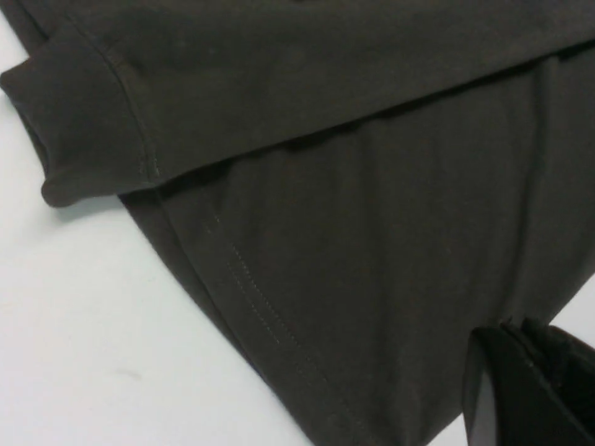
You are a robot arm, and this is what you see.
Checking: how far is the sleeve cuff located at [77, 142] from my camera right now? 11.3in
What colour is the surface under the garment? The surface under the garment is white.
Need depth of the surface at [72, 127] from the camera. 11.4in
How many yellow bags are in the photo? There are no yellow bags in the photo.
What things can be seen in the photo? A dark long-sleeved garment, a pale surface and part of a black gripper are in view.
